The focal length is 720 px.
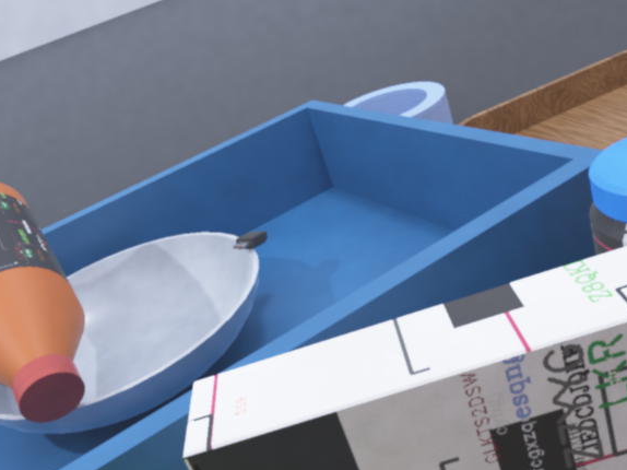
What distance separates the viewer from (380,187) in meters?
0.535

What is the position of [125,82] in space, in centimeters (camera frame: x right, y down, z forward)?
(-38.3, -31.0, 147.4)

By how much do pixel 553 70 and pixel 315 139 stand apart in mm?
270

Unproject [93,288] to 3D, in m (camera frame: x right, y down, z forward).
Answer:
(-0.153, 0.037, 0.505)

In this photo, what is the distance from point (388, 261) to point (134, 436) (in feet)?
0.786

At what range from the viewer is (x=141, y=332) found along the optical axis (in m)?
0.480

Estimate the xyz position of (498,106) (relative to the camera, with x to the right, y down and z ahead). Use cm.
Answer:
(14.7, -10.2, 57.4)

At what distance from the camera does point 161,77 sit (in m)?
1.393

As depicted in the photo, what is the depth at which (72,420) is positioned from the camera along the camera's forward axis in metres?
0.355

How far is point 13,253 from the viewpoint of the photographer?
37.6 centimetres

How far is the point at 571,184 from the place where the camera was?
331 millimetres

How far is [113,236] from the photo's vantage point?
530 mm

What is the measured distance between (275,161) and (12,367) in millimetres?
288

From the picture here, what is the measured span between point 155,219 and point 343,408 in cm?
35.6

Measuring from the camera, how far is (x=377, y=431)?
21.9 cm

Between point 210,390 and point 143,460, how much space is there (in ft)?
0.138

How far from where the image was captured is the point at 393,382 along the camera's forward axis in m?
0.217

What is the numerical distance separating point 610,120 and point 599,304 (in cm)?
37.4
